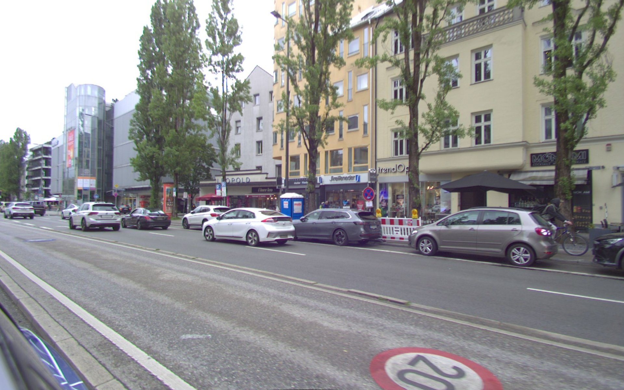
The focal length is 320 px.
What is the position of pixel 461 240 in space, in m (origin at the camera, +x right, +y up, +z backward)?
(4.65, -1.36, -9.77)

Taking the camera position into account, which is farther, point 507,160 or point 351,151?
point 351,151

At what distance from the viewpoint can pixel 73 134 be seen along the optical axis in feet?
204

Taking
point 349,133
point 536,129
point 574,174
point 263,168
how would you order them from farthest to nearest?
point 263,168 > point 349,133 > point 536,129 > point 574,174

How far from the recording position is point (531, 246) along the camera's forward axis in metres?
8.68

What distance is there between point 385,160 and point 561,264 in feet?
52.2

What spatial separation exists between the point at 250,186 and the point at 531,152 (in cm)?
2853

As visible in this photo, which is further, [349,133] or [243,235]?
[349,133]

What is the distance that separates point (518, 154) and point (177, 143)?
95.1 ft

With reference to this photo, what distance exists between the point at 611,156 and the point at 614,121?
1.70m

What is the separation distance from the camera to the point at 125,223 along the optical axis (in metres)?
18.4

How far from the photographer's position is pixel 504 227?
905cm

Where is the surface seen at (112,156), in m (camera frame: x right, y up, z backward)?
(-37.61, 7.11, -62.62)

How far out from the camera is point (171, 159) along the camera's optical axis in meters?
33.8

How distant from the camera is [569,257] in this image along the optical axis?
385 inches

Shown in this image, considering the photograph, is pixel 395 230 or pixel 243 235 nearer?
pixel 243 235

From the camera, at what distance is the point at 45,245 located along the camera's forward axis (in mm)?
10699

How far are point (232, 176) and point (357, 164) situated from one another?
20898 millimetres

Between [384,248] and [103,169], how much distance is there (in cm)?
6615

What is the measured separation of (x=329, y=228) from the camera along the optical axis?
43.6ft

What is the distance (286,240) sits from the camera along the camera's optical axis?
11677mm

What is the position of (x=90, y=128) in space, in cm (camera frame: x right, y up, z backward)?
(-4031, 1178, -6027)

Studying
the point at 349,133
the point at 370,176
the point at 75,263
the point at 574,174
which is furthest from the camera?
the point at 349,133
